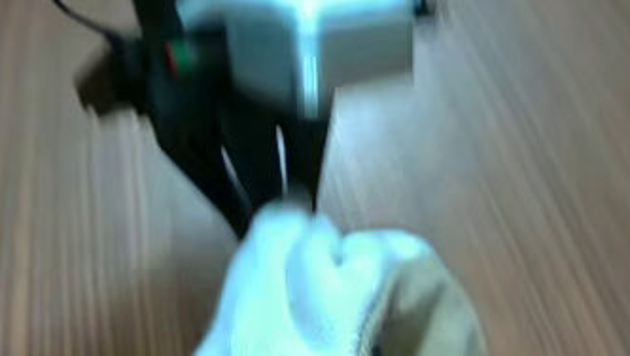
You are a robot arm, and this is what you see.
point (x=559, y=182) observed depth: 45.1cm
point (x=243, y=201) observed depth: 23.4cm
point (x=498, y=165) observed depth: 45.5cm
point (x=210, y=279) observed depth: 41.5cm
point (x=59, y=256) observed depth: 41.8cm
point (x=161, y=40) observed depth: 21.0cm
